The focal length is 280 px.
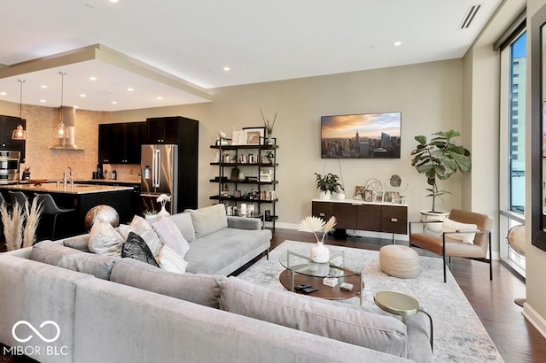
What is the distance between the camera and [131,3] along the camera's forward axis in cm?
325

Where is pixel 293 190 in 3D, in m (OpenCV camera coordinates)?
(0.46, 0.21, 6.15)

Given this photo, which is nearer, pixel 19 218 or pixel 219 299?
pixel 219 299

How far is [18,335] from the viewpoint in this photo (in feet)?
5.71

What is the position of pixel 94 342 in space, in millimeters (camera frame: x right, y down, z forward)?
(-949, 854, 1452)

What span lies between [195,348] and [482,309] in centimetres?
291

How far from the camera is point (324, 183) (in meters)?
5.55

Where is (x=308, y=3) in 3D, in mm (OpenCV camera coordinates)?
(415, -2111, 3272)

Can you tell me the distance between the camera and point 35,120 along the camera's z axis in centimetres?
717

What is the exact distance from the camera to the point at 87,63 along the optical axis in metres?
4.21

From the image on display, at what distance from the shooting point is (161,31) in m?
3.91

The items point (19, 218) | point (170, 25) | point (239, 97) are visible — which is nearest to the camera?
point (19, 218)

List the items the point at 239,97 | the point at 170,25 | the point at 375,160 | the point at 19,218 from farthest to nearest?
the point at 239,97, the point at 375,160, the point at 170,25, the point at 19,218

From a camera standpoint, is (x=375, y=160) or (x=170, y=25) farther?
(x=375, y=160)

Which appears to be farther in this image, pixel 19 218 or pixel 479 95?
pixel 479 95

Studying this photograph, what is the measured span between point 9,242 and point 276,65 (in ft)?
15.6

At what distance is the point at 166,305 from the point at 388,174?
503 centimetres

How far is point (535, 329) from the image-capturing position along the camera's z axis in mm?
2397

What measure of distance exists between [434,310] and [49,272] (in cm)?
316

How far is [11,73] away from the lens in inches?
190

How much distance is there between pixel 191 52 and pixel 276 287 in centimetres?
402

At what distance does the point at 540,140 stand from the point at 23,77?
24.2 ft

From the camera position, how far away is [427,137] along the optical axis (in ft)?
17.0
